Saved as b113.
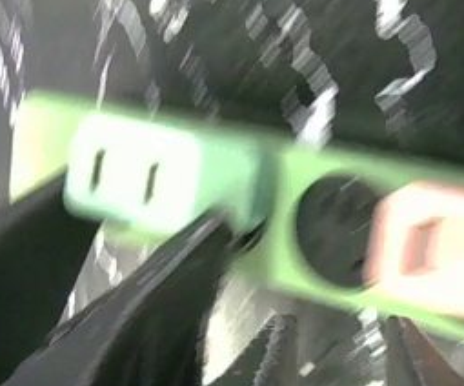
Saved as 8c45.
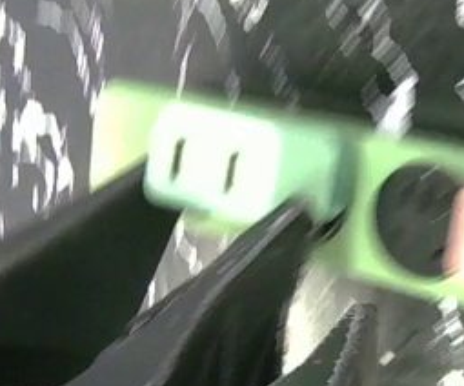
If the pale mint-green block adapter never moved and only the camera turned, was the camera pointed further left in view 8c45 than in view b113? Yes.
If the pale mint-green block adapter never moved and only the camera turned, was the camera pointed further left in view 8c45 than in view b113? Yes.
